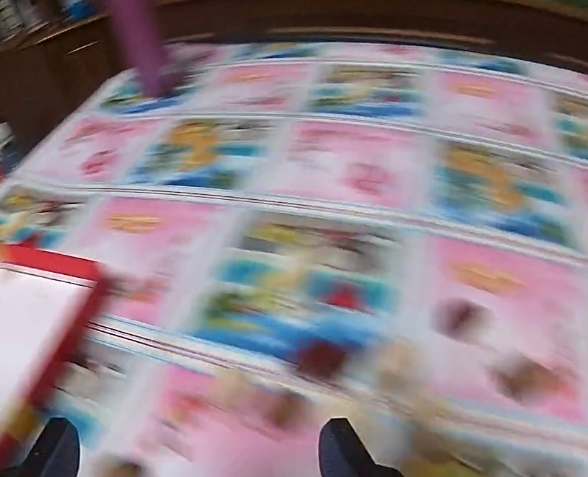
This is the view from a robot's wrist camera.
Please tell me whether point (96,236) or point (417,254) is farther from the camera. point (96,236)
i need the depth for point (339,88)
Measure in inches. 20
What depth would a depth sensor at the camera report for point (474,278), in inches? 11
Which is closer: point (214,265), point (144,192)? point (214,265)
